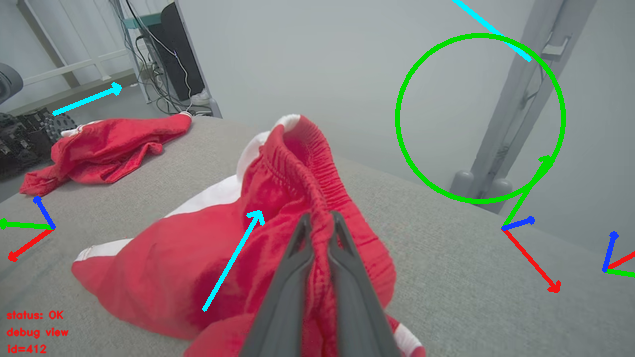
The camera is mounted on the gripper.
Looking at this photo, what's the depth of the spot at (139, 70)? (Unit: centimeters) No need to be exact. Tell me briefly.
Estimated at 146 cm.
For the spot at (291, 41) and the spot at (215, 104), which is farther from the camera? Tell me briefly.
Probably the spot at (215, 104).
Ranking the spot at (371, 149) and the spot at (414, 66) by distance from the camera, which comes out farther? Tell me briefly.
The spot at (371, 149) is more distant.
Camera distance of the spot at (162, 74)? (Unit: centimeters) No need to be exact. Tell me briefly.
It's 140 cm away.
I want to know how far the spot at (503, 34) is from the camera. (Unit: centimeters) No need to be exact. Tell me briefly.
That's 37 cm.
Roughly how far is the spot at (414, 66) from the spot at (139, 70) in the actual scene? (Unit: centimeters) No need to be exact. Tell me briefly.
My estimate is 170 cm.
